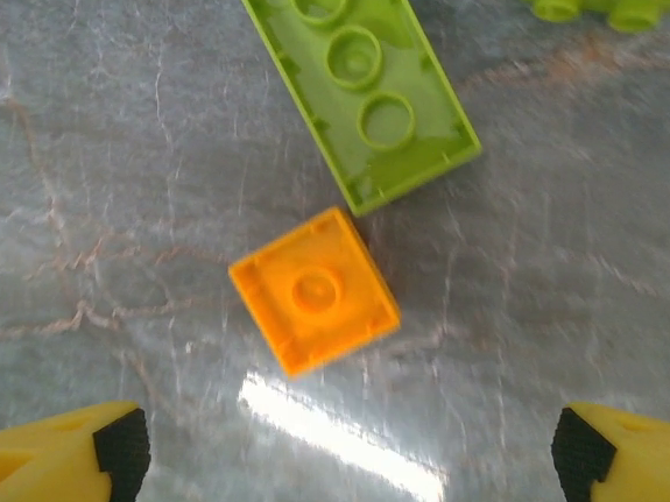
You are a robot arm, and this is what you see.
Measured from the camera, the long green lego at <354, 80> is 10.4 centimeters away.
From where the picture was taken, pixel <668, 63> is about 10.0 centimeters away.
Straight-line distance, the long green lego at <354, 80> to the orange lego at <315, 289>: 5.0 centimeters.
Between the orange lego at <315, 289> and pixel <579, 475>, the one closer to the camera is pixel <579, 475>.
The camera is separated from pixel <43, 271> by 13.9 centimeters.
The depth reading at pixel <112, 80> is 12.6 centimeters.
